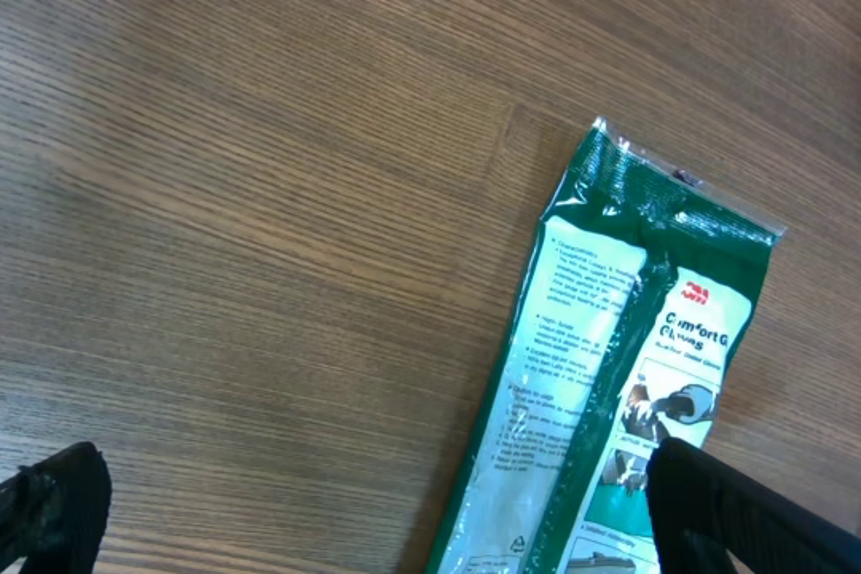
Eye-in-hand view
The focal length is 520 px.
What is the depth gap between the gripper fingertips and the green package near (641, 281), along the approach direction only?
about 148 mm
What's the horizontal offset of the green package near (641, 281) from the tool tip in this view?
124 mm right
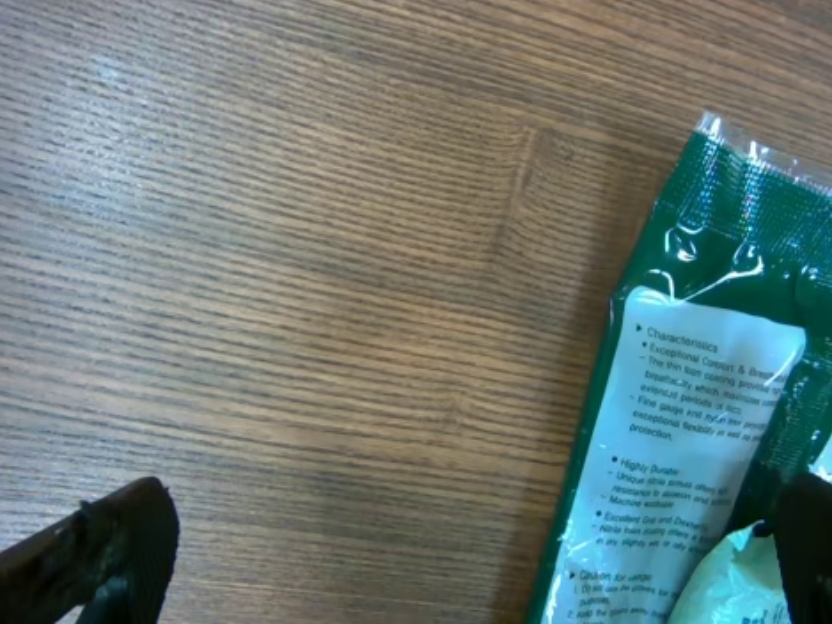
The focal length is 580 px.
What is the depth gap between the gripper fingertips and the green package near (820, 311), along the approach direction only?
about 70 mm
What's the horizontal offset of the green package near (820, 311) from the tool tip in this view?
95 mm right
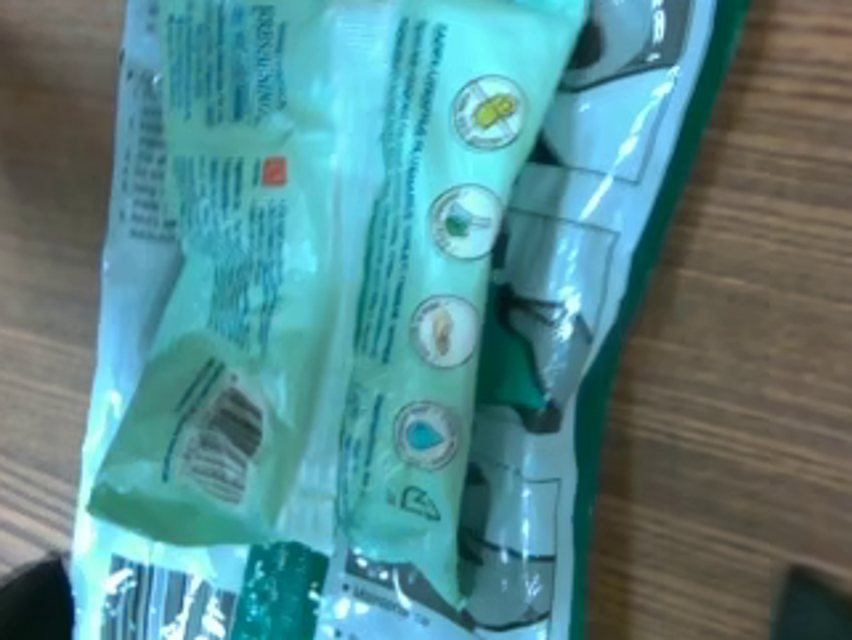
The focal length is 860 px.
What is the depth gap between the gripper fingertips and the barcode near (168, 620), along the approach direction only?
about 84 mm
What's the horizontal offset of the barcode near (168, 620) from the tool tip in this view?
62 mm left
